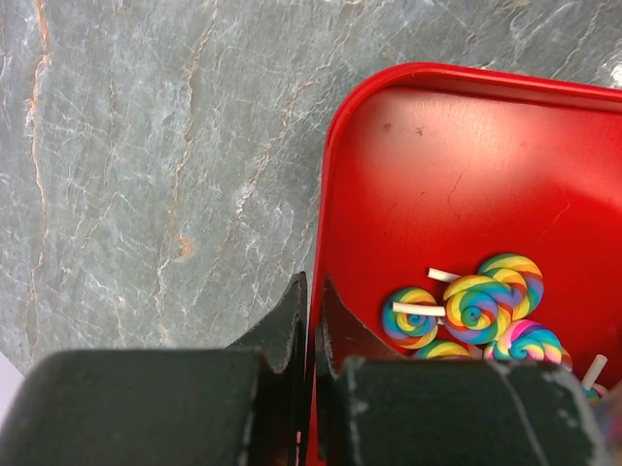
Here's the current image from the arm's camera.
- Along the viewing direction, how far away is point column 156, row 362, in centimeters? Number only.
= 3.4
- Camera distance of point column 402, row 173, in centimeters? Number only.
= 14.3
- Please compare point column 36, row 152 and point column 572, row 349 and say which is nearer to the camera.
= point column 572, row 349
